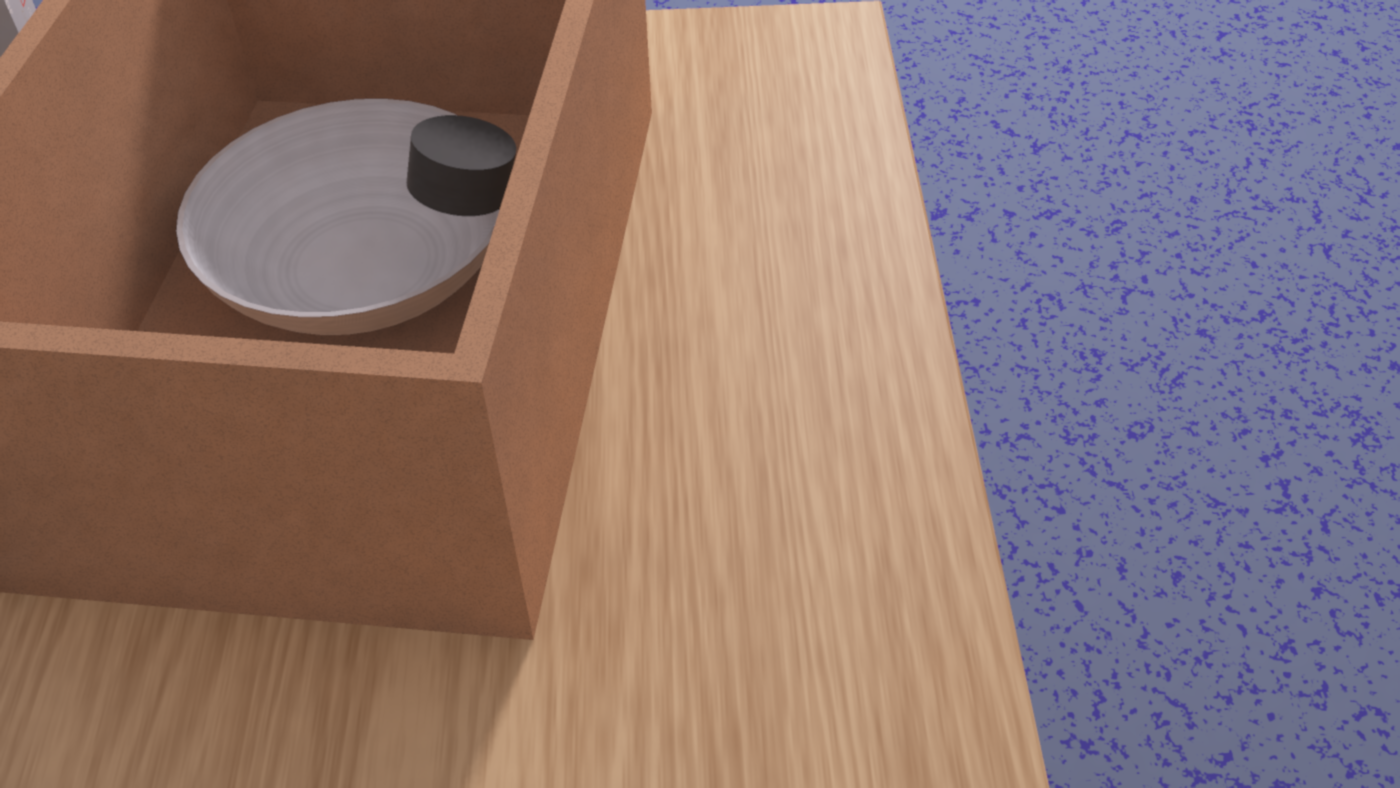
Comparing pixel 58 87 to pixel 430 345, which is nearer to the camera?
pixel 58 87

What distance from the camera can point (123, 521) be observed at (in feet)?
1.977

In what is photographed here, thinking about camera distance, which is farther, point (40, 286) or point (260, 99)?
point (260, 99)

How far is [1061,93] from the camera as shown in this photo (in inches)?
79.66

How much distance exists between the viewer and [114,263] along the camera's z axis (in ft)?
2.415

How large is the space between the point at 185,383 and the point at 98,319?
22.9 cm

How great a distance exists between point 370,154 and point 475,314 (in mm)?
329

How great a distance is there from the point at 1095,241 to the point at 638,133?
1120mm

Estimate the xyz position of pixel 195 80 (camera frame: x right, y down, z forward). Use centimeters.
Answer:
(-28.5, -17.7, 81.1)

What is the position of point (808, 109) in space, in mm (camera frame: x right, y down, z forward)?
(67, -175, 885)

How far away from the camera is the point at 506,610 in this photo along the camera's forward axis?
620 millimetres

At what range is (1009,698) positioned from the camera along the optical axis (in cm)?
61.1

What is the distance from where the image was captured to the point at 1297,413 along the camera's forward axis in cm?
162.1

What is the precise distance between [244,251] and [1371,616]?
1.173 meters

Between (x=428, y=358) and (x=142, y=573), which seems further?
(x=142, y=573)

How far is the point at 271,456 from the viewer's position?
55.6 centimetres

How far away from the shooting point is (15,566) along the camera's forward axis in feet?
2.100
